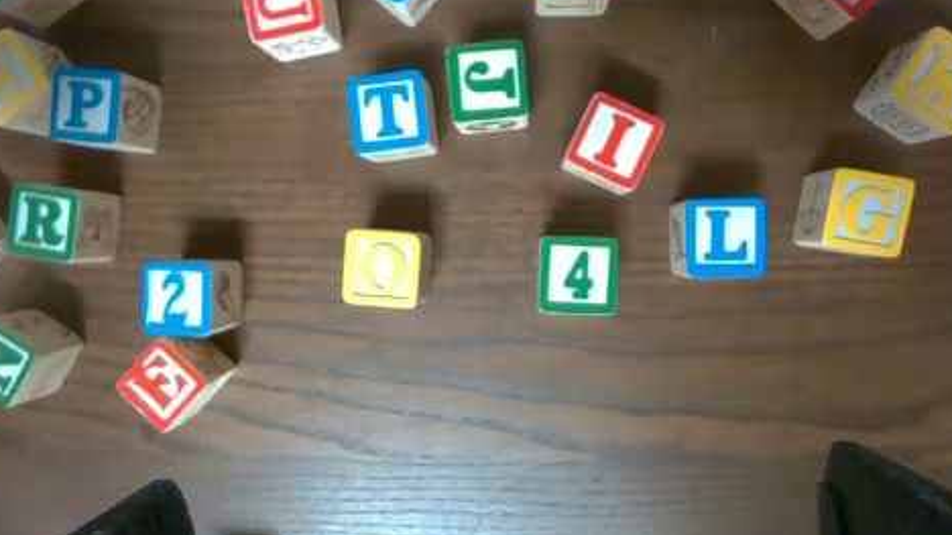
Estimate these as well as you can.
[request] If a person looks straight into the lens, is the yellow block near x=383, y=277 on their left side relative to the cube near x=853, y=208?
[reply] No.
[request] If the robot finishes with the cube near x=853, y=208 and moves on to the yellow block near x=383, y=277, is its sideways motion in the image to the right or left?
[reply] Left.
